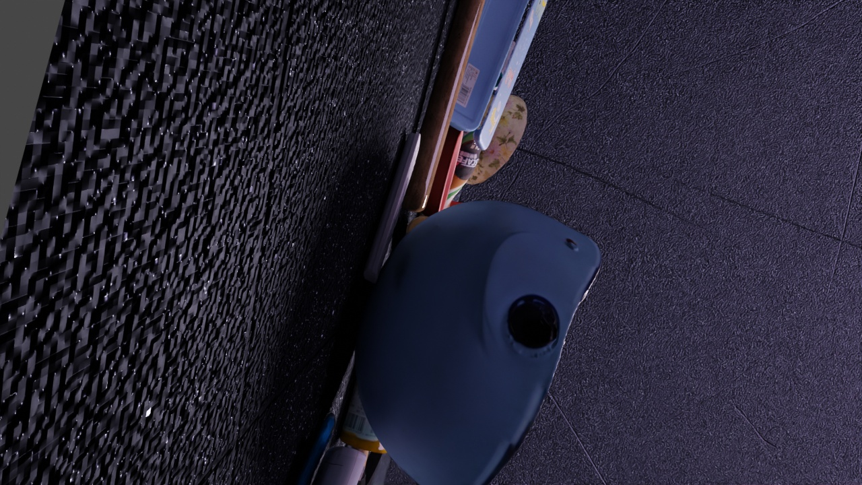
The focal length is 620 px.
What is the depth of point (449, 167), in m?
0.81
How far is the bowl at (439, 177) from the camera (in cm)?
74.5
